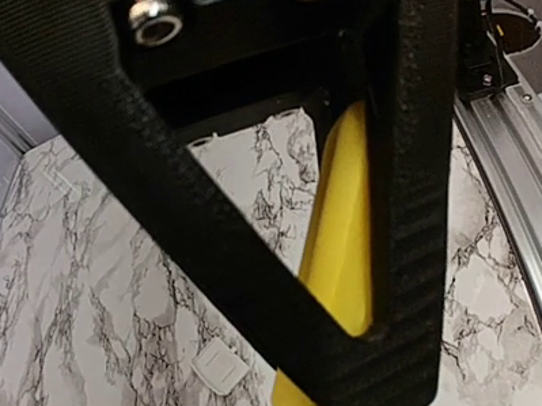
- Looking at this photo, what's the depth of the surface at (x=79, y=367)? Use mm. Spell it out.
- four hundred thirty-six millimetres
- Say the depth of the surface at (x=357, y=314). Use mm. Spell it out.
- sixty-one millimetres
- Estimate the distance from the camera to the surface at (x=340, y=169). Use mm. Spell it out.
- sixty-four millimetres
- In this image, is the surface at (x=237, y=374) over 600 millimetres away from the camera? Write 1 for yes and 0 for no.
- 0
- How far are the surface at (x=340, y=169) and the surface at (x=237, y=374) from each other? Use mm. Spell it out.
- three hundred thirty-four millimetres
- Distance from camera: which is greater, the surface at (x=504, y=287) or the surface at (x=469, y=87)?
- the surface at (x=469, y=87)
